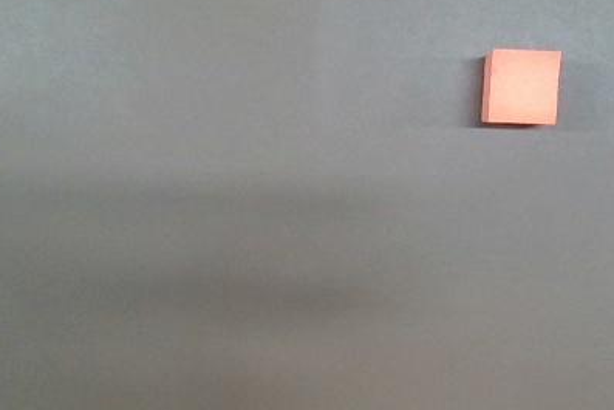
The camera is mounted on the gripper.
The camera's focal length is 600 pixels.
(1) The orange block — depth?
[A] 277 mm
[B] 1002 mm
[C] 526 mm
Solution: [C]
(2) Estimate the orange block's real width, not how big it looks in the image.
[A] 63 mm
[B] 117 mm
[C] 34 mm
[D] 18 mm
Solution: [A]
